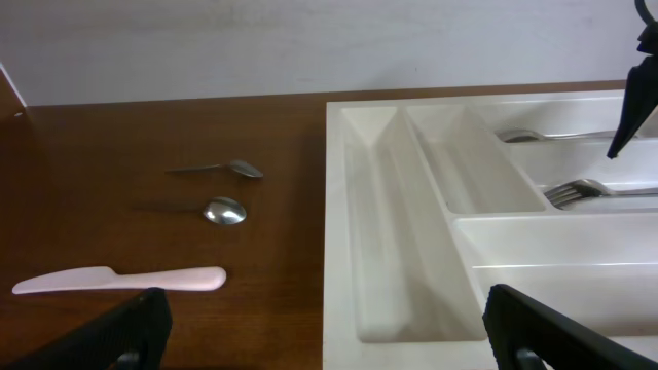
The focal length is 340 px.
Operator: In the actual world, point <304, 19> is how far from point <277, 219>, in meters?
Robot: 0.341 m.
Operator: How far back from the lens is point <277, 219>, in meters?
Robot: 0.331 m.
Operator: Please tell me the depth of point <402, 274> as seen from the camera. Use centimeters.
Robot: 27.1 cm.
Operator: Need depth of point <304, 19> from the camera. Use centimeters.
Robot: 51.0 cm.
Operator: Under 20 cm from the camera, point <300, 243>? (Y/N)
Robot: N.
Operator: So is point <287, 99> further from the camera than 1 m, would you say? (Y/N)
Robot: N.
